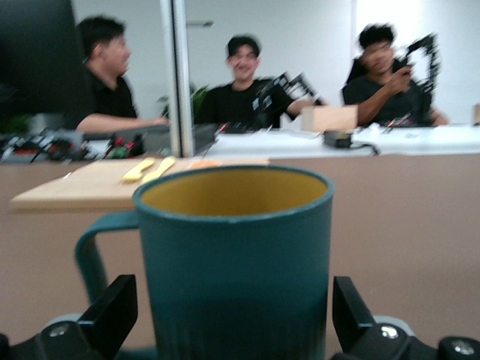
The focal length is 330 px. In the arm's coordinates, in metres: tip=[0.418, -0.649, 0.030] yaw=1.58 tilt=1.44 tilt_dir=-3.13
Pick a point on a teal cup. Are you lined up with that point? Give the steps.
Teal cup: at (234, 237)
Spot straight below the gripper: (237, 358)
Offset right in the image: about 0.005 m
Offset up in the image: about -0.058 m, ignoring height (the point only appears above the landing spot because of the viewpoint)
Image right, in the arm's axes = (cos(yaw), sin(yaw)) = (cos(1.58), sin(1.58)) = (-0.009, 1.000)
Image up, in the arm's axes = (-sin(yaw), cos(yaw)) = (-1.000, -0.009)
Move = offset right * image right + offset up * image up = 0.005 * (-0.009, 1.000) + (-0.058) * (-1.000, -0.009) = (0.058, 0.006) m
Target = tip + move = (0.418, -0.649) + (0.058, 0.006) = (0.476, -0.643) m
Length of the move = sqrt(0.058^2 + 0.006^2) = 0.058 m
Lined up (within 0.02 m)? 0.058 >= 0.02, so no
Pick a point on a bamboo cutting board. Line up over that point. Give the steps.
Bamboo cutting board: at (92, 189)
Spot straight below the gripper: (237, 358)
Offset right in the image: about -0.207 m
Offset up in the image: about 0.278 m
Image right, in the arm's axes = (cos(yaw), sin(yaw)) = (cos(1.58), sin(1.58)) = (-0.009, 1.000)
Image up, in the arm's axes = (-sin(yaw), cos(yaw)) = (-1.000, -0.009)
Move = offset right * image right + offset up * image up = -0.207 * (-0.009, 1.000) + 0.278 * (-1.000, -0.009) = (-0.276, -0.210) m
Target = tip + move = (0.418, -0.649) + (-0.276, -0.210) = (0.142, -0.859) m
Length of the move = sqrt((-0.276)^2 + (-0.210)^2) = 0.347 m
Lined up before moving (within 0.02 m)? 0.347 >= 0.02, so no
